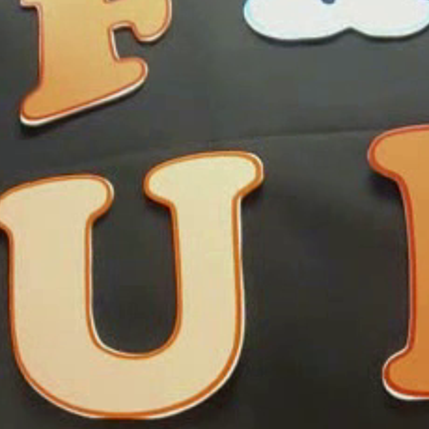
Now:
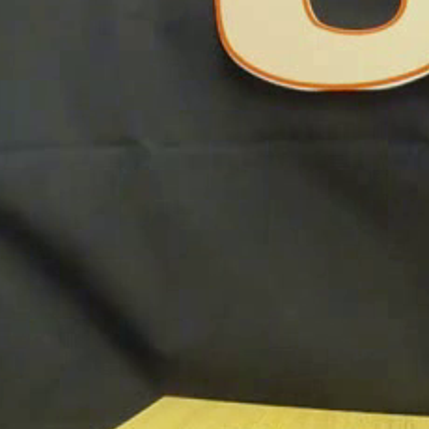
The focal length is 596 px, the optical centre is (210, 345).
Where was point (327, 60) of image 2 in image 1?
[109, 387]
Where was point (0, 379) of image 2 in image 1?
out of view
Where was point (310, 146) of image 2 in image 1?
out of view
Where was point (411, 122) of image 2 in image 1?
out of view
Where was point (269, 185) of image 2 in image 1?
out of view
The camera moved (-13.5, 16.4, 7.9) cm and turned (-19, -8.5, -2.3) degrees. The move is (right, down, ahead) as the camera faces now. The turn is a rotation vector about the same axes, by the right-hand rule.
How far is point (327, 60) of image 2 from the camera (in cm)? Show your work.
Match in image 1: (109, 387)
Lens distortion: too large to triangulate
Estimated depth ~ 55.7 cm
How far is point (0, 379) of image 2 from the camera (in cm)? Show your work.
Match in image 1: out of view, so can't triangulate
Estimated depth ~ 69.7 cm
